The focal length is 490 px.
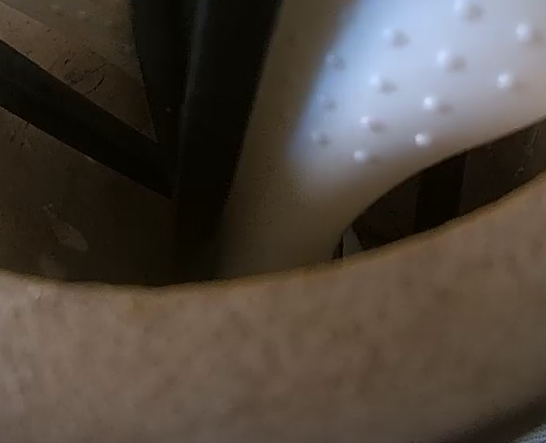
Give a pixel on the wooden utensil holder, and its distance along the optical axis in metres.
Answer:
[225,372], 0.047 metres

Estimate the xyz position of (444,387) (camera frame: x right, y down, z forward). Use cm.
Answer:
(1.5, 1.6, 4.1)

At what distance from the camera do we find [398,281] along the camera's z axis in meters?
0.042

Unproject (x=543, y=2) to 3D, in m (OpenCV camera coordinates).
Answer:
(0.026, -0.020, 0.038)

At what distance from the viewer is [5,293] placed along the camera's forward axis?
45 millimetres

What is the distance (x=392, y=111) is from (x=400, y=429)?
0.035 meters

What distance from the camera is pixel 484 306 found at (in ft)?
0.134

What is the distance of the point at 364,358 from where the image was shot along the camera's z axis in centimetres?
4.2

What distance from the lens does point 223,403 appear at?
0.047 m

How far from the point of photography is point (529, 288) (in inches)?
1.60

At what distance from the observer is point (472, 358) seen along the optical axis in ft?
0.134

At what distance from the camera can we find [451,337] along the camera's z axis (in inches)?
1.62

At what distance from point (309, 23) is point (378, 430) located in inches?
1.73

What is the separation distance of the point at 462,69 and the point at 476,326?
0.027 m
